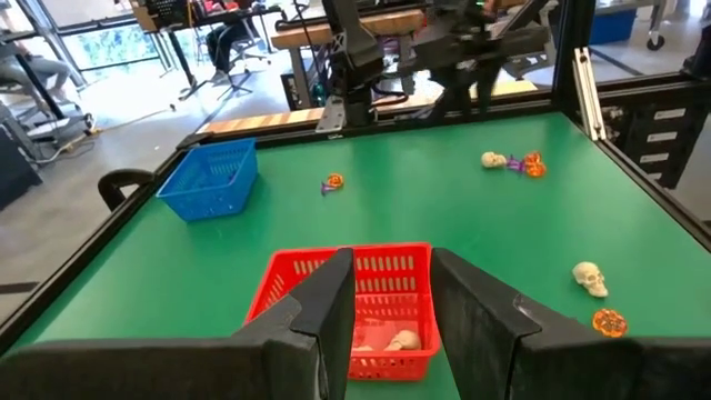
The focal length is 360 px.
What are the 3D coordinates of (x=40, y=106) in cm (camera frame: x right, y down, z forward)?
(-299.0, -91.3, 334.2)

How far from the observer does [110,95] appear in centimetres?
401.0

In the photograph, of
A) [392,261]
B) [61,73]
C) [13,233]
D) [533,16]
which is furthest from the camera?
[61,73]

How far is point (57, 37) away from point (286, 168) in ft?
14.61

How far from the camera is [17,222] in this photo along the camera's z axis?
230.4 centimetres

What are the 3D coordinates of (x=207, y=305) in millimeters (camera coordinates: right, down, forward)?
(-164, 110, 388)

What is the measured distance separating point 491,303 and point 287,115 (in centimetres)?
83.0

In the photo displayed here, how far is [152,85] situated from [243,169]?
444.7 cm

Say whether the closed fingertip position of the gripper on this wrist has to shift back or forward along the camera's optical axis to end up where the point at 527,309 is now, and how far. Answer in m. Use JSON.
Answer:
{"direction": "back", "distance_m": 0.042}

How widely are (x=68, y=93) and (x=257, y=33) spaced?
202.7cm

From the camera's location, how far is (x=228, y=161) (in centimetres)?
61.7

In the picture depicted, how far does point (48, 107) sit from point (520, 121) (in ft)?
14.15

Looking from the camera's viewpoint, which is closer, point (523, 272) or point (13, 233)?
point (523, 272)

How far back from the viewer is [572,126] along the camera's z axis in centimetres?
58.8

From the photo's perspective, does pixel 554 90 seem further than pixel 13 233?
No

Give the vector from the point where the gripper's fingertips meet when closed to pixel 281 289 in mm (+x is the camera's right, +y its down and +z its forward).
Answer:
(-84, 62, 232)

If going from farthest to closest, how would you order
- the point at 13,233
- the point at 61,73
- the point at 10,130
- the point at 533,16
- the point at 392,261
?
the point at 61,73, the point at 10,130, the point at 13,233, the point at 533,16, the point at 392,261

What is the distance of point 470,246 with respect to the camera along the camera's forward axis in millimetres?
398

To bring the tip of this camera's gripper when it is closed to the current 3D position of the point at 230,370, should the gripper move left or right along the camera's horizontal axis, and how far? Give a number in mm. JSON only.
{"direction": "left", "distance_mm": 23}

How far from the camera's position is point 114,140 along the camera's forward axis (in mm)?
3284

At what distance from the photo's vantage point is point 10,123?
287.4 cm

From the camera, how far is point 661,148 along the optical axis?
0.64 meters

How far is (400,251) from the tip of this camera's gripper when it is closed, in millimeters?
234

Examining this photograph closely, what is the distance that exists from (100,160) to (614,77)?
13.245 ft

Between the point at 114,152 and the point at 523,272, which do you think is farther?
the point at 114,152

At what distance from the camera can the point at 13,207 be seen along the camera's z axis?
2.51 meters

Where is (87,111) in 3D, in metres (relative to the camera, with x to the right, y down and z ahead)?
(-2.791, -0.941, 3.654)
